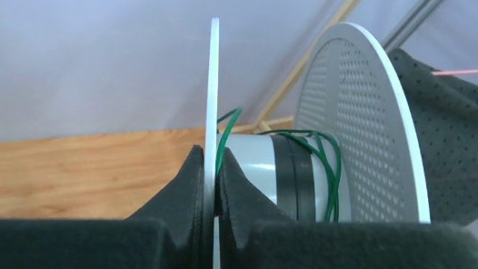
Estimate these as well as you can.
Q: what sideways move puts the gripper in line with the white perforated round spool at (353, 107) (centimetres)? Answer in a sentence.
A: The lateral move that lines the hand up with the white perforated round spool at (353, 107) is 6.1 cm to the right.
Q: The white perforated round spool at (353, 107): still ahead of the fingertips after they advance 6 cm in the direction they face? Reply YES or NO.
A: NO
